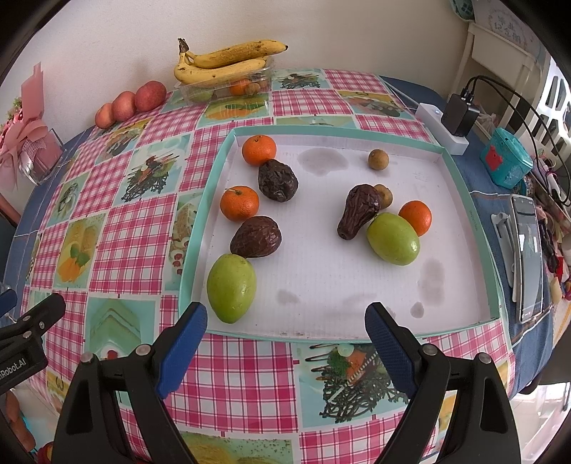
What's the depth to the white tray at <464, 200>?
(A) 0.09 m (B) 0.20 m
(B) 0.20 m
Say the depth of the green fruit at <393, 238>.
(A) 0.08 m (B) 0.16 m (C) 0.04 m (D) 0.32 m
(B) 0.16 m
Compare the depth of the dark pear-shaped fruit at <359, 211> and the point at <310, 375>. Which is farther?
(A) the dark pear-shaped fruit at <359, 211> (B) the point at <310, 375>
(A) the dark pear-shaped fruit at <359, 211>
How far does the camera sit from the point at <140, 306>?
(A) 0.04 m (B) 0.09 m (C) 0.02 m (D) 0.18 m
(D) 0.18 m
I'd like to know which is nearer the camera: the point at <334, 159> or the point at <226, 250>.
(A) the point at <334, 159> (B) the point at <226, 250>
(B) the point at <226, 250>
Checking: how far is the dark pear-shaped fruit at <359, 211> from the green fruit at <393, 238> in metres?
0.04 m
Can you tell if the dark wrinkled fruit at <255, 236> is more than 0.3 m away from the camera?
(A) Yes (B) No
(B) No
